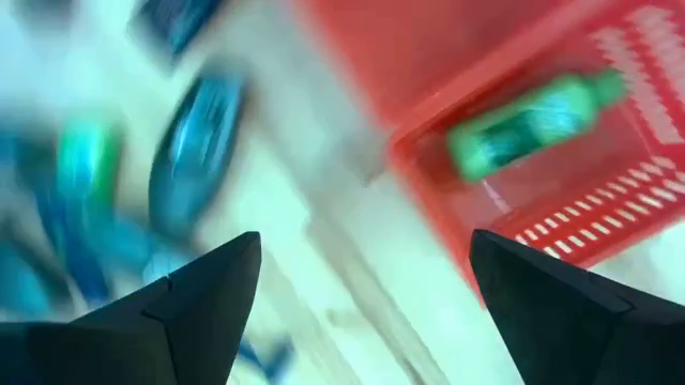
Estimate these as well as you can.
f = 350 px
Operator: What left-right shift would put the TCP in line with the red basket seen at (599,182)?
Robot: right: 0.157 m
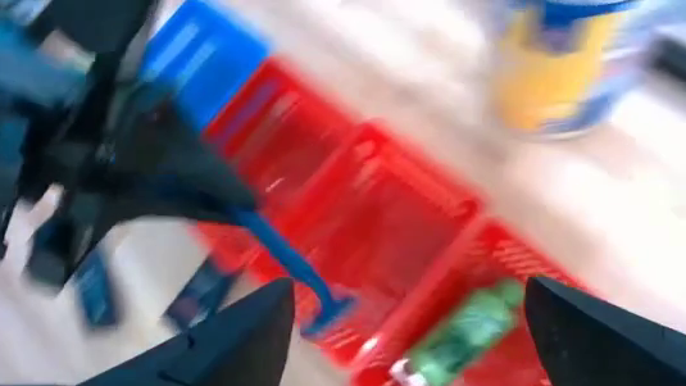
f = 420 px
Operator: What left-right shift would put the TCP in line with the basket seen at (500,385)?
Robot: right: 0.080 m
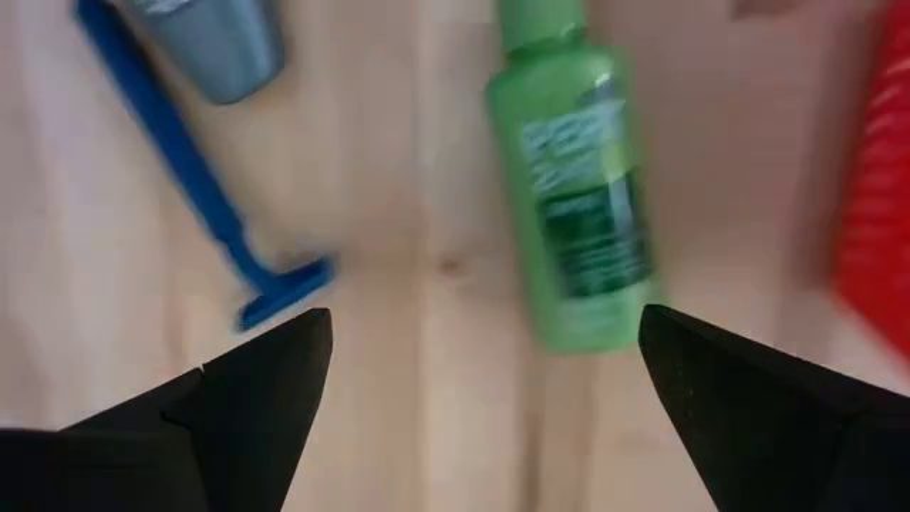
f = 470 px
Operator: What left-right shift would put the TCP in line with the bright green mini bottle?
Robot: right: 0.019 m
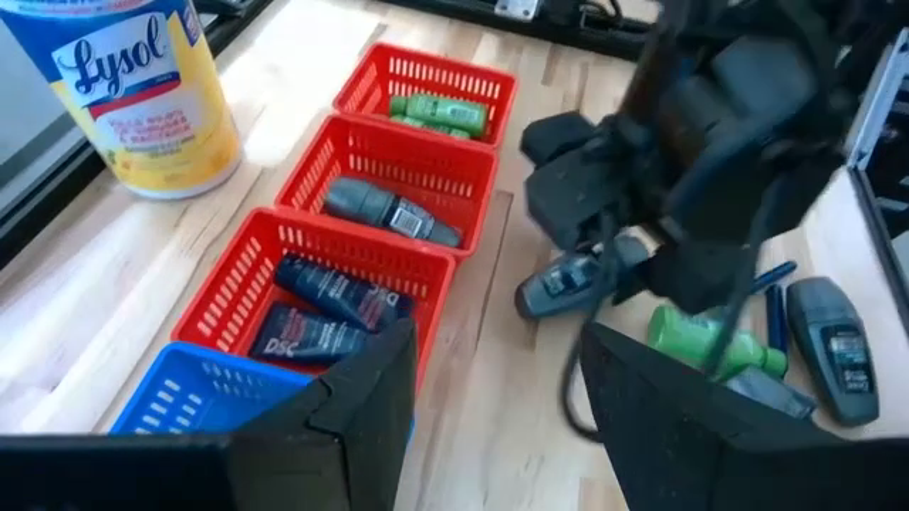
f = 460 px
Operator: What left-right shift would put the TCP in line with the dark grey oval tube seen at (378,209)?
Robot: left: 0.072 m
